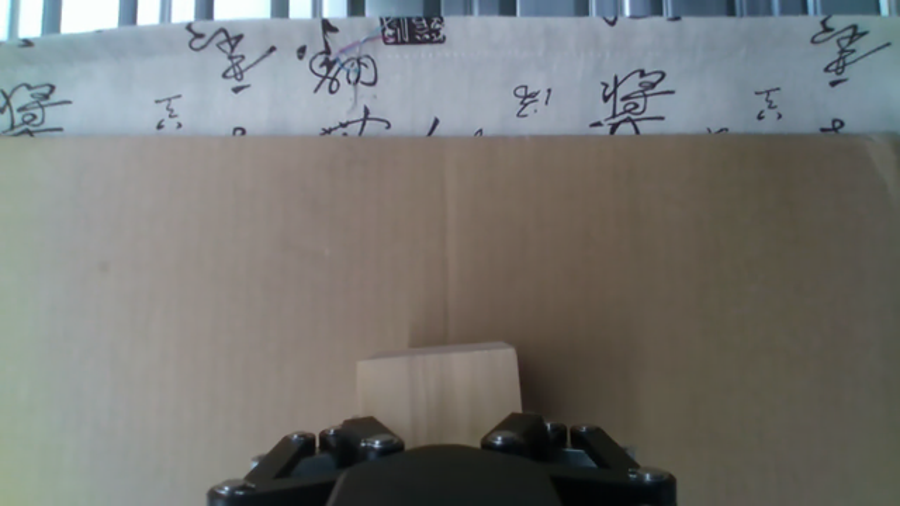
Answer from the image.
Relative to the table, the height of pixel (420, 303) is 0 mm.
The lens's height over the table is 308 mm.
